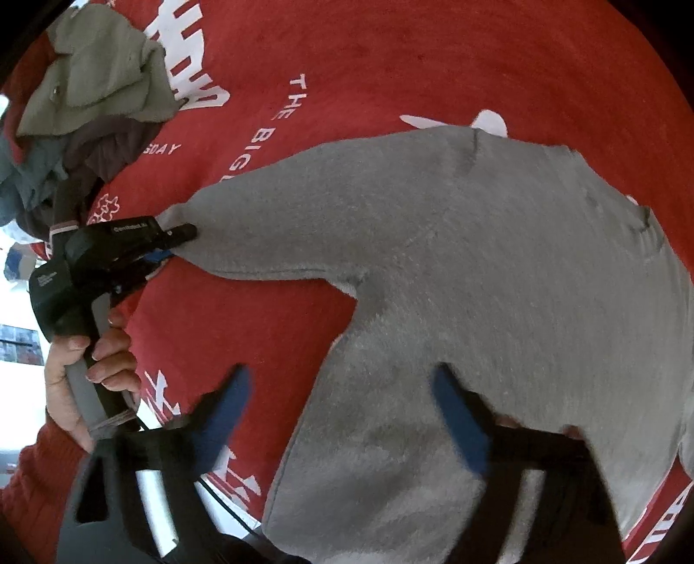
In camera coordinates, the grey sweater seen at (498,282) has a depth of 6.1 in.
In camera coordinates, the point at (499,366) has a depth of 5.7 in.
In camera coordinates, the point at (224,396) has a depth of 3.4 in.
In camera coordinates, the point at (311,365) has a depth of 7.4 in.
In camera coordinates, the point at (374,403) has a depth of 6.2 in.
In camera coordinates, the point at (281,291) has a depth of 8.3 in.
